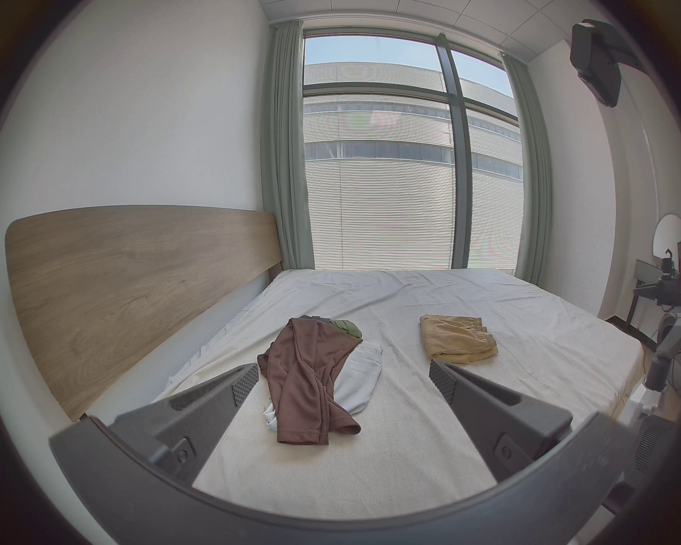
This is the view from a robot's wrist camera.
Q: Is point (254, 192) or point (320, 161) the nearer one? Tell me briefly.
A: Going with point (254, 192).
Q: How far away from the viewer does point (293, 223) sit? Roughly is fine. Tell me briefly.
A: 1.4 metres from the camera.
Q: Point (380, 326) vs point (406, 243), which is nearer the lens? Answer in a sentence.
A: I'd say point (380, 326).
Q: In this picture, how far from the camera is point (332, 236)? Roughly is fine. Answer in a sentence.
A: Its depth is about 1.5 metres.
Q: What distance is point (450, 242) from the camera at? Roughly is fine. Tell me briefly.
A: Estimated at 1.5 metres.
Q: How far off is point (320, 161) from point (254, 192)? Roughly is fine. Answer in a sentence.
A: It comes to 0.6 metres.
